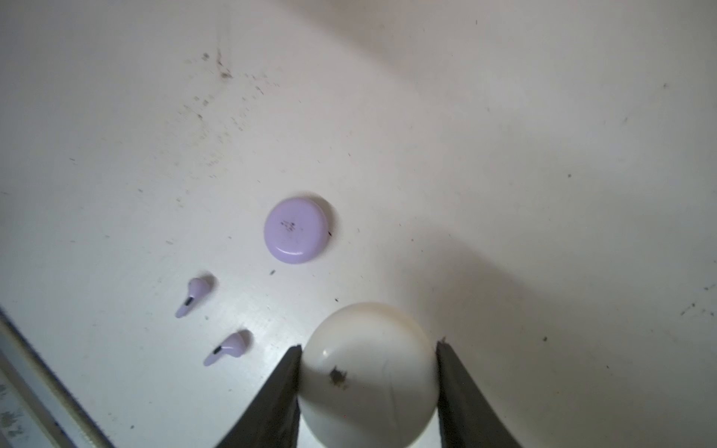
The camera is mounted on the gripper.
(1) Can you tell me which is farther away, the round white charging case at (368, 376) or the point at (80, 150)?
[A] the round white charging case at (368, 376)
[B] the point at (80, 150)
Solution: [B]
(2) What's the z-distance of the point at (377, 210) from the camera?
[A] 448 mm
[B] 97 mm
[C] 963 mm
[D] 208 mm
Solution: [D]
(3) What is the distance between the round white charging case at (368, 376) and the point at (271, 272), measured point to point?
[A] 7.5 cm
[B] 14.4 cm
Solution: [B]
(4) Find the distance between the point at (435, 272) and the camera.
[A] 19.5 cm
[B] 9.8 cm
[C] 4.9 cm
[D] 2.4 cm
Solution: [A]
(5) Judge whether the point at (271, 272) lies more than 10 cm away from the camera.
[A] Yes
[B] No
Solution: [A]
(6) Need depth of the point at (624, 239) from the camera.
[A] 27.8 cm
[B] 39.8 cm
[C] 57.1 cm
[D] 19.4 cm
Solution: [D]
